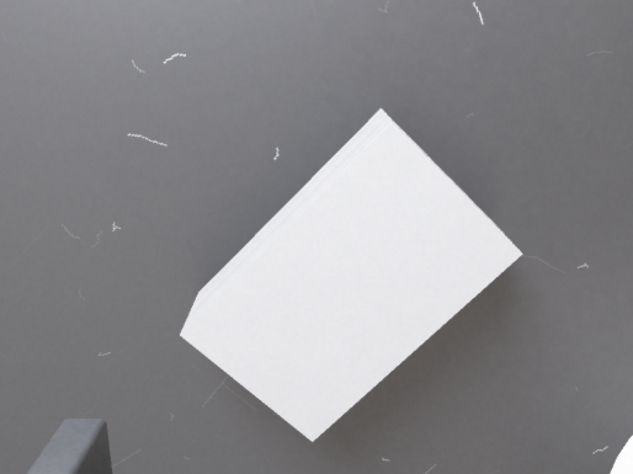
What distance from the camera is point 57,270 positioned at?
0.21 meters

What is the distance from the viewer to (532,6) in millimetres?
186

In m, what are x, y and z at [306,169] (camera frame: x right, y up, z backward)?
(-0.003, 0.022, -0.202)

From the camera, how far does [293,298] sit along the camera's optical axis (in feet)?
0.60

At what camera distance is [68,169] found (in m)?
0.20

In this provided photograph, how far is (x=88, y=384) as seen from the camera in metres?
0.23

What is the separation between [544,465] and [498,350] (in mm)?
55

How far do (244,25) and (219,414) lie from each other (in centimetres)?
13.7

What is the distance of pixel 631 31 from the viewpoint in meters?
0.19

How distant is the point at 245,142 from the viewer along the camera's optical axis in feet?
0.65

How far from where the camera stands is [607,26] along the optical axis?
0.19m

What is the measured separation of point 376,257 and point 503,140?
61 millimetres

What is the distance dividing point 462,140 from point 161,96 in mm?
96

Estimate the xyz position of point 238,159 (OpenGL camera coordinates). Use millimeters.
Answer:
(-25, 25, -201)
